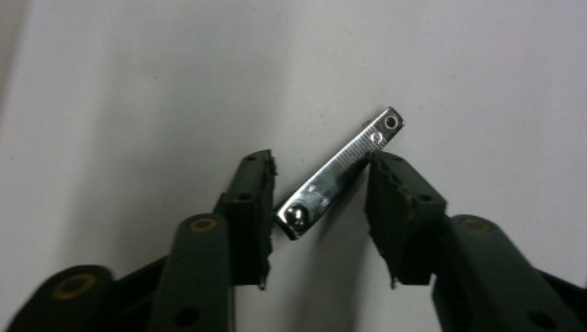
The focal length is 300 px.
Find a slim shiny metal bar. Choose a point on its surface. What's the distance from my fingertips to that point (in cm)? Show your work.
Where the fingertips would meet: pixel (319, 186), depth ≈ 11.4 cm
Slim shiny metal bar: pixel (302, 209), depth ≈ 10.1 cm
Ahead = object depth - fingertip depth = 10.1 - 11.4 = -1.3 cm
Right of the fingertips ≈ -0.7 cm
Down from the fingertips ≈ 0.7 cm
Distance = √(ahead² + right² + down²) = √((-1.3)² + (-0.7)² + 0.7²) = 1.6 cm
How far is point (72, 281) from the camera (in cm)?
5.6
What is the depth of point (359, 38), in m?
0.115
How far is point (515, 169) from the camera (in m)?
0.111
